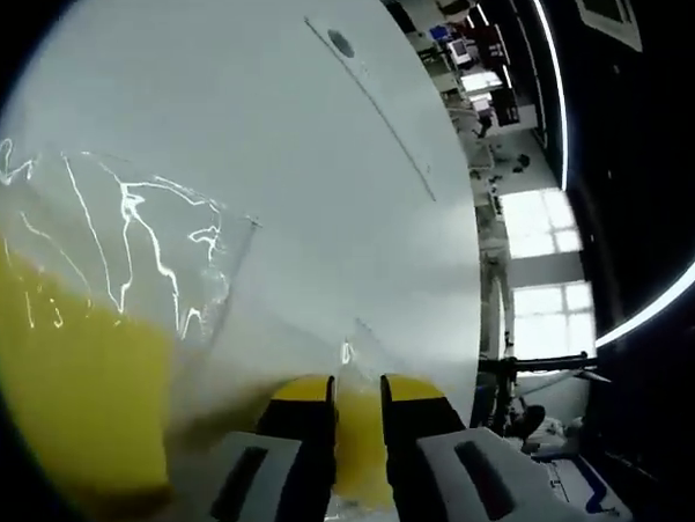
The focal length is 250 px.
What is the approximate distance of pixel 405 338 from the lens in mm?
218

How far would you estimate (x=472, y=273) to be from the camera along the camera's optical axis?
1.852ft

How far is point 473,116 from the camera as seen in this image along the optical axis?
2468 mm

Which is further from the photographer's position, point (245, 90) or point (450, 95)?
point (450, 95)

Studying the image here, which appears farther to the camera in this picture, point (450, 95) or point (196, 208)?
point (450, 95)

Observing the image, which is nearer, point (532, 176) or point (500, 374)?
point (500, 374)

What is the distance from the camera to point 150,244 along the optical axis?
6.8cm

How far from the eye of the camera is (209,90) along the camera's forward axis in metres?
0.09

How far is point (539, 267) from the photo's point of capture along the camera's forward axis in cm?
367.4

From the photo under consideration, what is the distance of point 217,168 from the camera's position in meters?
0.09

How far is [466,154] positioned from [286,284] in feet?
10.24

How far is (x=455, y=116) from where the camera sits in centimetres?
262.1

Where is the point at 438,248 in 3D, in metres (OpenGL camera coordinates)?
(0.130, 0.018, -0.334)

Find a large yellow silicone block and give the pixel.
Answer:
(78,399)

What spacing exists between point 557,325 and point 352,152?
4940mm

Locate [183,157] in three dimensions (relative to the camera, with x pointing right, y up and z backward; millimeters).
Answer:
(-69, 43, -79)

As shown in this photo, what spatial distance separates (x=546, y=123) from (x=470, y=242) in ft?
20.18

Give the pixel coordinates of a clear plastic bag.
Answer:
[159,250]

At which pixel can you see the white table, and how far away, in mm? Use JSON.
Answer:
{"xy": [332, 182], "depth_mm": 158}

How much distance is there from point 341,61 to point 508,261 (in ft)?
16.47
